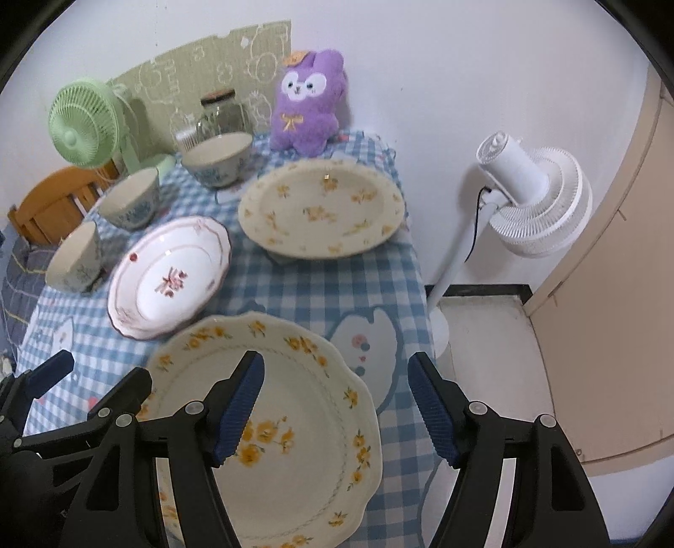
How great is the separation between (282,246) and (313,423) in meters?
0.17

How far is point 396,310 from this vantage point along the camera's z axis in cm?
25.1

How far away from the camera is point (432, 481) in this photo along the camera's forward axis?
0.16m

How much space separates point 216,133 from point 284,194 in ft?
0.81

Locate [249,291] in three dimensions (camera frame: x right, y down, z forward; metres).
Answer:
(-0.091, 0.001, 0.266)

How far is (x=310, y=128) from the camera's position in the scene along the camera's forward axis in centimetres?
39.3

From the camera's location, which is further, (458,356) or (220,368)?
(458,356)

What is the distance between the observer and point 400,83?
1.331 feet

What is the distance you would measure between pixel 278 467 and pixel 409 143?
0.65 metres

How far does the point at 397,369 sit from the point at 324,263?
13.8 cm

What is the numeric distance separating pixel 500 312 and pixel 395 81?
1077mm

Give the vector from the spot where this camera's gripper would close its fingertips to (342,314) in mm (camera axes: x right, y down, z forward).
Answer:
(6, -12, 121)

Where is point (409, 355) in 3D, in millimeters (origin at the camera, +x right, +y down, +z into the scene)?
(67, 59, 223)

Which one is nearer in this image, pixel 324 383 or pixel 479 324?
pixel 324 383

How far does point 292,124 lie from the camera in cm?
39.2

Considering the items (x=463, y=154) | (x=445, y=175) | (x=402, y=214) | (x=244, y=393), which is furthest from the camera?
(x=445, y=175)

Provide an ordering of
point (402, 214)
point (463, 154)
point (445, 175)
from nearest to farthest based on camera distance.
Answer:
point (402, 214) → point (463, 154) → point (445, 175)

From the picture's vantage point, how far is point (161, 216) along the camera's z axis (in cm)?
35.4

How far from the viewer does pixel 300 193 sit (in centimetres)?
35.0

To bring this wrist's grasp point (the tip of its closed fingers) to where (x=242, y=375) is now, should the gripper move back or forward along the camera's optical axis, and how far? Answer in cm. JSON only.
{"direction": "back", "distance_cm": 3.6}

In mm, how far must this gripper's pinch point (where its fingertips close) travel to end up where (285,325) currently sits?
85

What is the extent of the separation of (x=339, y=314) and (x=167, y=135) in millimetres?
622

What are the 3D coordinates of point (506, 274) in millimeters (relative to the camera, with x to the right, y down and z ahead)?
(757, -69, 971)

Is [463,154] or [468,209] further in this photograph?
[468,209]

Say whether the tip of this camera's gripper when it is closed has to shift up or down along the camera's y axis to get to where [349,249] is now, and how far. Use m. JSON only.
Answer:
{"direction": "up", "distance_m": 0.076}

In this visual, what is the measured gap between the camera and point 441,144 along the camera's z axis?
52.3 cm

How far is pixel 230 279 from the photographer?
276mm
